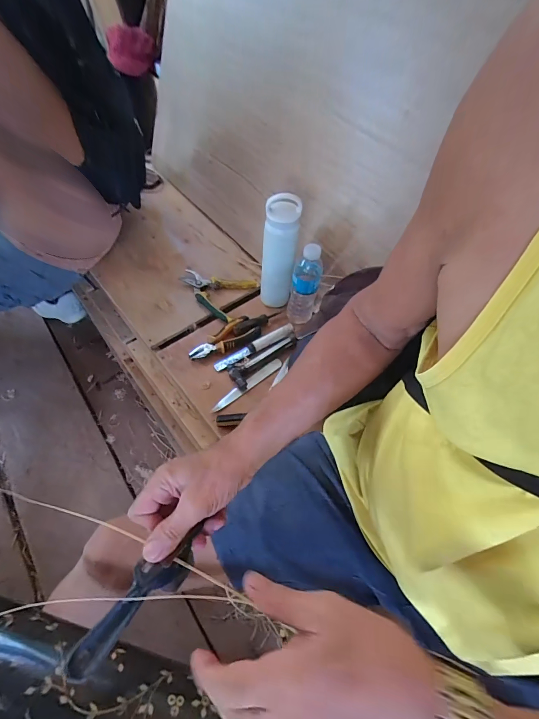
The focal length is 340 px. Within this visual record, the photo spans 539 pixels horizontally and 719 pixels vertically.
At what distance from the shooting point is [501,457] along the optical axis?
20.7 centimetres

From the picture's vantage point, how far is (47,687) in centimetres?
25.8

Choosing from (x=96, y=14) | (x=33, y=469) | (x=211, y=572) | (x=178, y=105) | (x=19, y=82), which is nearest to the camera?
(x=211, y=572)

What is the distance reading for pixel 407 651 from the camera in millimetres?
197

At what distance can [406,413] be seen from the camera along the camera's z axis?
0.340 metres

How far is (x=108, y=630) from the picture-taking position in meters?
0.247

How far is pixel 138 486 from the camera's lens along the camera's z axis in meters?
0.803

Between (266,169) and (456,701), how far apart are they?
0.818 metres

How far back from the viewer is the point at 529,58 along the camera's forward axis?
0.171 meters

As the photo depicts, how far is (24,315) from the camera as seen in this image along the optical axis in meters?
1.094

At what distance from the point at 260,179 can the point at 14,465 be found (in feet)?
3.041

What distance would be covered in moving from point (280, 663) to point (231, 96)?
3.192 ft

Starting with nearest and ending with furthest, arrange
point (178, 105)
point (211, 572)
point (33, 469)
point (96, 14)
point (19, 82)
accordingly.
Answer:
1. point (211, 572)
2. point (19, 82)
3. point (33, 469)
4. point (178, 105)
5. point (96, 14)

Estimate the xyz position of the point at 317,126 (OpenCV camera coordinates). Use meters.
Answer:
(0.078, -0.393, 0.621)

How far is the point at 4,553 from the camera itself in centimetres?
68.8

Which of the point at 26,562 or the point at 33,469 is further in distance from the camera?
the point at 33,469

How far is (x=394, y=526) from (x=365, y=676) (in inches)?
6.05

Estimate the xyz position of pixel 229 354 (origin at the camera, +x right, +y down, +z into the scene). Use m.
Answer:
(-0.085, -0.007, 0.691)

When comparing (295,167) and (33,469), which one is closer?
(295,167)

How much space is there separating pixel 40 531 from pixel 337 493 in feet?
2.401

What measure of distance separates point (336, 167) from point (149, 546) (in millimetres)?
648

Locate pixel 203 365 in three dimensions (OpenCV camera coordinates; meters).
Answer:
(-0.136, 0.016, 0.679)

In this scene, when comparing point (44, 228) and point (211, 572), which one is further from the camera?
point (44, 228)
